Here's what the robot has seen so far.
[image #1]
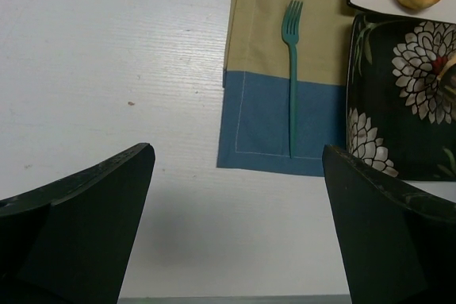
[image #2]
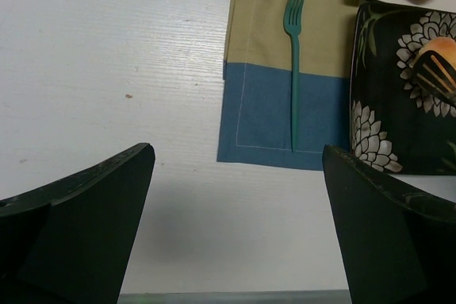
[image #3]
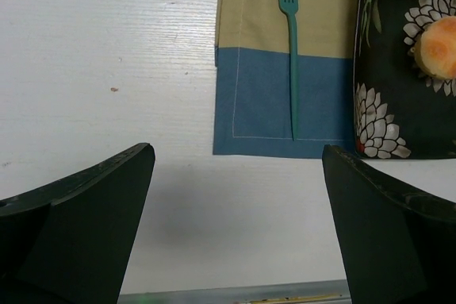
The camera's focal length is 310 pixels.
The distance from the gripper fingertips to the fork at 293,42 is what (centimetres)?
20.3 cm.
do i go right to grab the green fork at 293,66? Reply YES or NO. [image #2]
YES.
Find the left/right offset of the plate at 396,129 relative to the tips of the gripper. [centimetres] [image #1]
18.7 cm to the right.
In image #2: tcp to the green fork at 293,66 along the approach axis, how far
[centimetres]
18.5 cm.
